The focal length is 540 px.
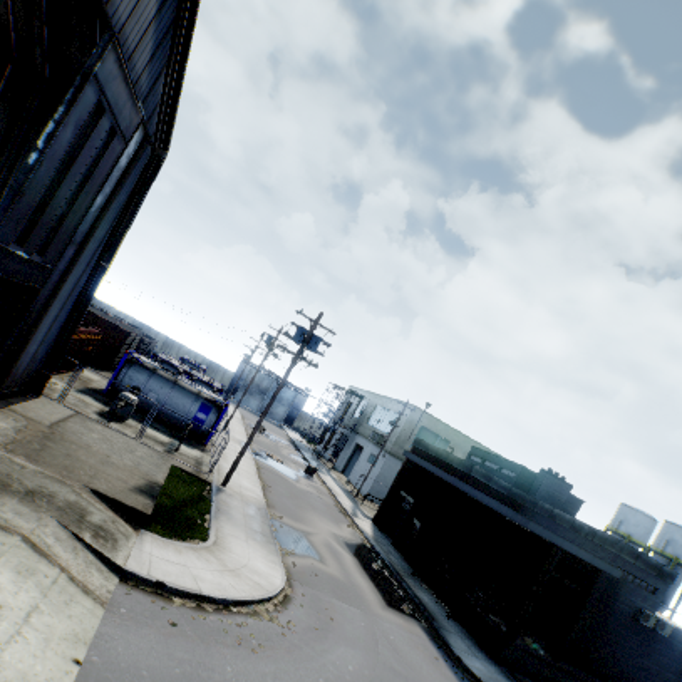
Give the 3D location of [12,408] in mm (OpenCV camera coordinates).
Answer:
(-11589, 2492, 19112)

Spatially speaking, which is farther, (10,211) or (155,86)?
(155,86)

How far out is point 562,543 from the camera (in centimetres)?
2208

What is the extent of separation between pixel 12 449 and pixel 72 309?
7508 mm

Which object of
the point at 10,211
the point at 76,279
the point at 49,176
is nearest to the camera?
the point at 10,211

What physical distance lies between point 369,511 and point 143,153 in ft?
107

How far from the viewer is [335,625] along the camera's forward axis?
55.3ft

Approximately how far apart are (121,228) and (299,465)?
1289 inches

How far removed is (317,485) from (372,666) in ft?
94.2

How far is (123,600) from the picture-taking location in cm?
1194

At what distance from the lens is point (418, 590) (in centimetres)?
2617

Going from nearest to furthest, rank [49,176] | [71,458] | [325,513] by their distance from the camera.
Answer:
[49,176], [71,458], [325,513]

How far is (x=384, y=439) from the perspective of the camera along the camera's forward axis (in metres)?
52.2

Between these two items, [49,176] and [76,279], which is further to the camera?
[76,279]

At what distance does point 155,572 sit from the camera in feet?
44.7

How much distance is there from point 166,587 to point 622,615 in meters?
21.6

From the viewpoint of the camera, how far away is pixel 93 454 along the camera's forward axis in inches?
735

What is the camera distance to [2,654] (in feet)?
26.3

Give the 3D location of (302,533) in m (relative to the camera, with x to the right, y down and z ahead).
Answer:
(-1.90, 9.76, 26.04)

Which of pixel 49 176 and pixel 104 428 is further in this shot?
pixel 104 428

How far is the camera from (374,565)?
1079 inches

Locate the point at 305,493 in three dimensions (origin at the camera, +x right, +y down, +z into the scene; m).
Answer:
(-2.45, 11.01, 37.23)

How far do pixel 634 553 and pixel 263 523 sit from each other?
56.4 feet
